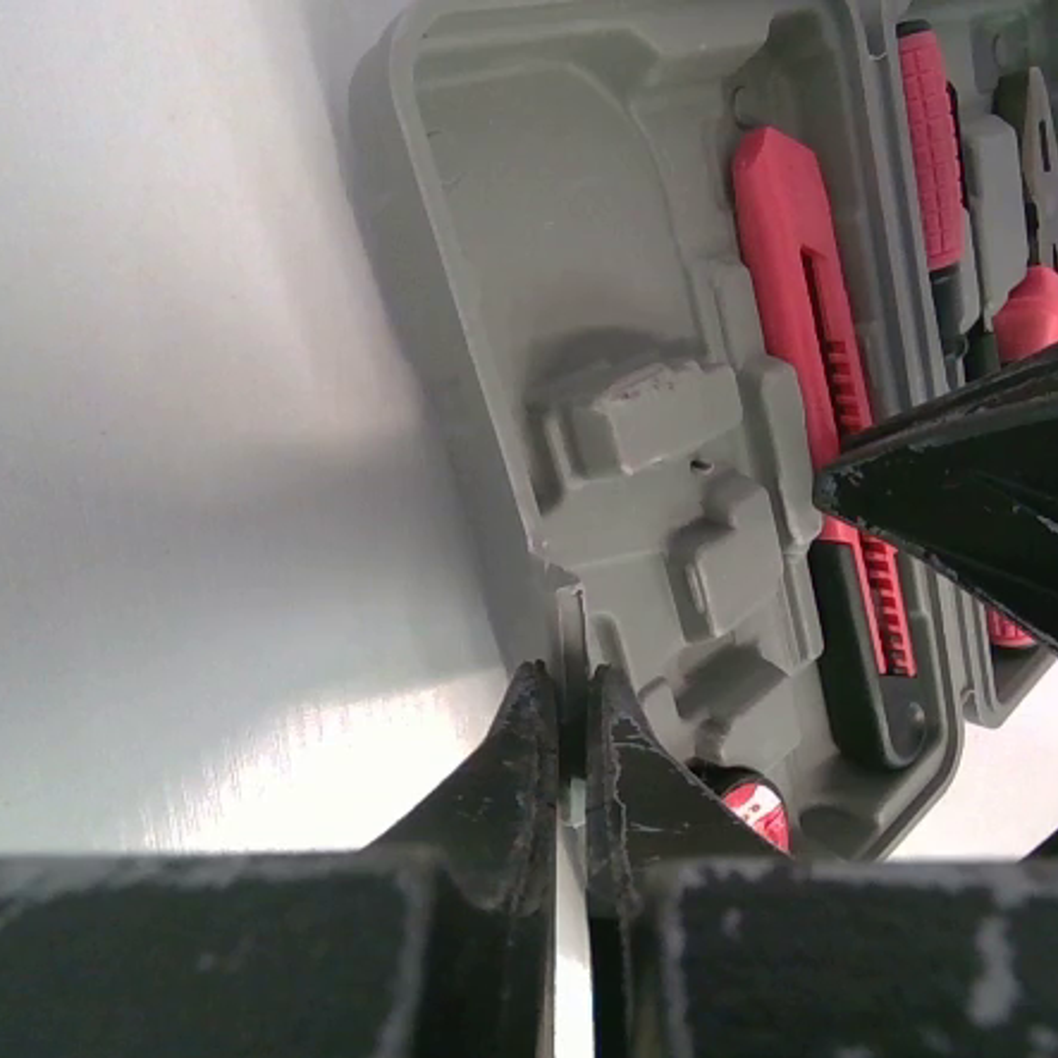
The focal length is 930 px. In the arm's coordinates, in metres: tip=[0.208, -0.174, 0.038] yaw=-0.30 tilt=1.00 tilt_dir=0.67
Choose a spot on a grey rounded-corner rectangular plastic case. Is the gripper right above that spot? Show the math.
Grey rounded-corner rectangular plastic case: pixel (543, 144)
Going straight down, the gripper lands at: (465, 662)
Gap right in the image ≈ 0.015 m
Gap up in the image ≈ 0.095 m
Image right, in the arm's axes = (cos(yaw), sin(yaw)) = (cos(-0.30), sin(-0.30)) = (0.955, -0.296)
Image up, in the arm's axes = (-sin(yaw), cos(yaw)) = (0.296, 0.955)
Move = gap right · image right + gap up · image up = 0.015 · (0.955, -0.296) + 0.095 · (0.296, 0.955) = (0.042, 0.086) m
Target = tip + move = (0.208, -0.174) + (0.042, 0.086) = (0.250, -0.088) m
Length of the move = √(0.042² + 0.086²) = 0.096 m
Lined up (within 0.02 m)? 0.096 ≥ 0.02, so no
